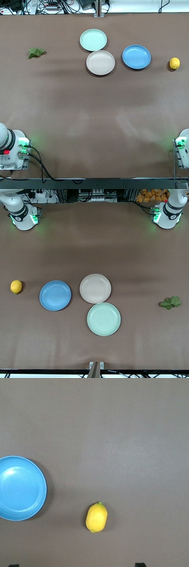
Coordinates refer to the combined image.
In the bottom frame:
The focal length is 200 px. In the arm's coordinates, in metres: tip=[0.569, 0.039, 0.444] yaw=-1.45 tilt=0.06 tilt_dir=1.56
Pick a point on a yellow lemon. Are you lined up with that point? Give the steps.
Yellow lemon: pixel (96, 517)
Going straight down, the gripper lands at: (94, 498)
Gap right in the image: about 0.008 m
Gap up in the image: about -0.047 m
Image right, in the arm's axes = (cos(yaw), sin(yaw)) = (cos(-1.45), sin(-1.45)) = (0.121, -0.993)
Image up, in the arm's axes = (-sin(yaw), cos(yaw)) = (0.993, 0.121)
Move = gap right * image right + gap up * image up = 0.008 * (0.121, -0.993) + (-0.047) * (0.993, 0.121) = (-0.046, -0.014) m
New position = tip + move = (0.569, 0.039) + (-0.046, -0.014) = (0.523, 0.025) m
Distance to move = sqrt((-0.046)^2 + (-0.014)^2) = 0.048 m
Lined up (within 0.02 m)? 0.048 >= 0.02, so no
